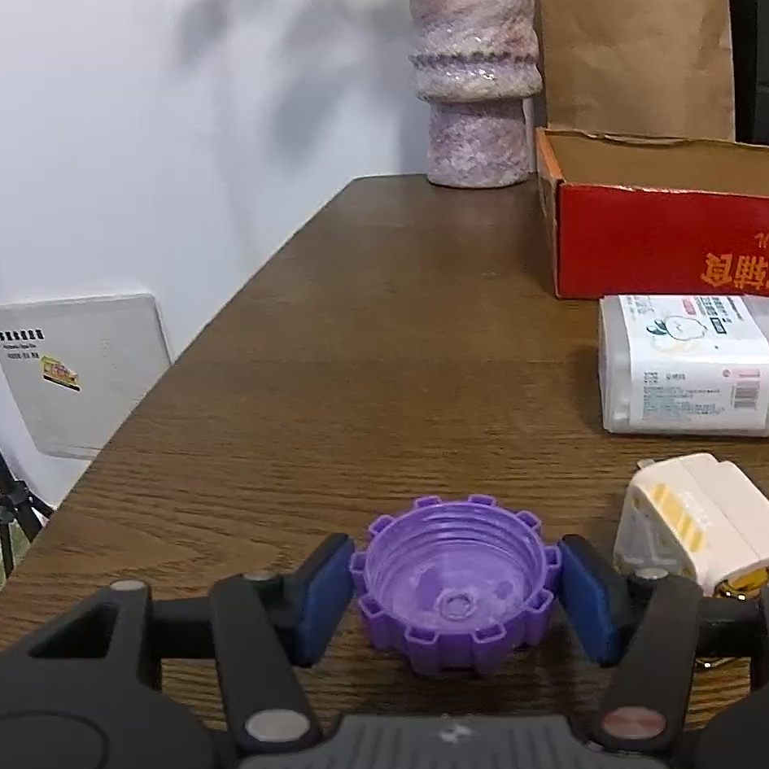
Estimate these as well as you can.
Someone says the vase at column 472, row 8 is nearer to the camera than the purple cap at column 454, row 585. Are they right? no
Reading the image from its top edge downward, does the purple cap at column 454, row 585 come after the vase? yes
With equal real widths, which would appear narrower in the image: the vase or the purple cap at column 454, row 585? the vase
